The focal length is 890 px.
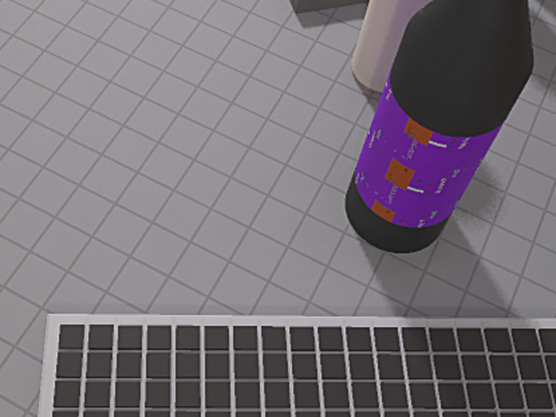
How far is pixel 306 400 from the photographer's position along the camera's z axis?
0.58 m

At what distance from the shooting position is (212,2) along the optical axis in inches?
29.94

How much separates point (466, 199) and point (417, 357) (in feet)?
0.48

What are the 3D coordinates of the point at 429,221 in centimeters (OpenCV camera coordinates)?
(10.4, 0.9, 62.0)

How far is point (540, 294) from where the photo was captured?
65.6 cm

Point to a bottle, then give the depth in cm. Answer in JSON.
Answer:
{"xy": [456, 78], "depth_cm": 49.2}

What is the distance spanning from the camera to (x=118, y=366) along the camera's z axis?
571 millimetres

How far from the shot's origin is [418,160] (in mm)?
556

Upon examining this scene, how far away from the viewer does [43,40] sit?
2.352 ft

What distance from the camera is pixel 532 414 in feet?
1.94

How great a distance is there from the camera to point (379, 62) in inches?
27.43

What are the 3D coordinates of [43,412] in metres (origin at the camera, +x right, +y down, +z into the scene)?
(-0.146, 0.127, 0.554)
